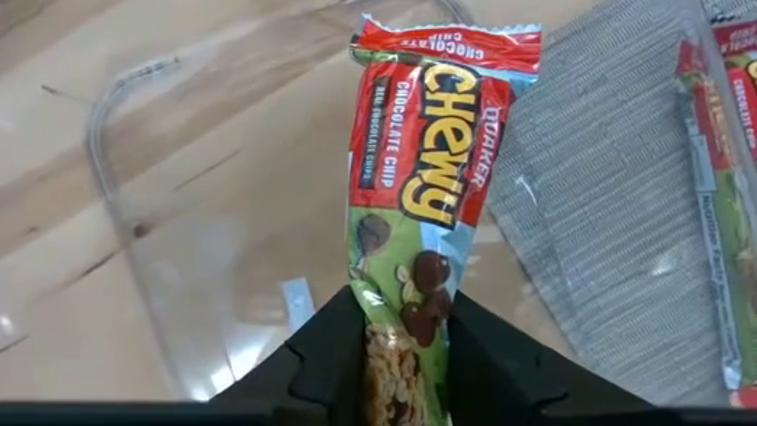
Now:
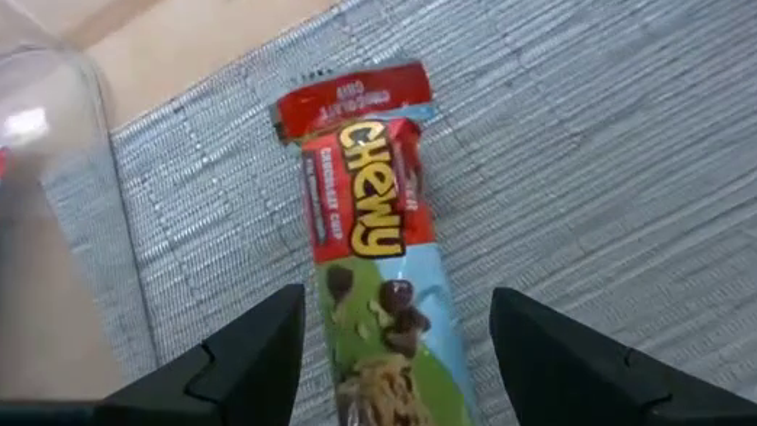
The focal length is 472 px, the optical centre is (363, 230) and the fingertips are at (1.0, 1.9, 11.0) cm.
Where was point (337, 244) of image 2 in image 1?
[752, 151]
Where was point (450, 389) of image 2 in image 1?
out of view
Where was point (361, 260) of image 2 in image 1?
out of view
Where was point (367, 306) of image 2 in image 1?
out of view
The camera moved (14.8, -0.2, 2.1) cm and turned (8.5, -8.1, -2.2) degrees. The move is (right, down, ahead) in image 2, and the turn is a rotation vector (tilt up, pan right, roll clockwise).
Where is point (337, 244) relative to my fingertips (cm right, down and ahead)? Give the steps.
Same point in image 1: (752, 151)
Lens distortion: small
Without the rotation = (752, 151) rotated by (-8.5, 8.1, 2.2) degrees = (875, 234)
Shift in x = 875 - 337 = 538 px
Pixels from centre = 875 - 363 = 512 px
Depth = (focal length · move right - pixels from centre · move ahead) / shift = (472 · 14.8 - 512 · 2.1) / 538 = (6985.6 - 1075.2) / 538 = 5910.4 / 538 = 11.0 cm
Right of the camera = (x - centre x) · depth / focal length = (337 - 363) · 11.0 / 472 = -0.6 cm
Down from the camera = (y - centre y) · depth / focal length = (244 - 230) · 11.0 / 472 = 0.3 cm
Offset = (right, down, depth) - fingertips = (-0.6, 0.3, 11.0) - (1.0, 1.9, 11.0) = (-1.6, -1.6, 0.0) cm
Between the fingers? maybe
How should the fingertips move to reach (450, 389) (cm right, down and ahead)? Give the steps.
Same point in image 1: out of view, so can't triangulate
Depth by eye ≈ 10.2 cm
Right of the camera = (x - centre x) · depth / focal length = (450 - 363) · 10.2 / 472 = 1.9 cm
Down from the camera = (y - centre y) · depth / focal length = (389 - 230) · 10.2 / 472 = 3.4 cm
Offset = (right, down, depth) - fingertips = (1.9, 3.4, 10.2) - (1.0, 1.9, 11.0) = (0.9, 1.5, -0.8) cm
Between the fingers? maybe
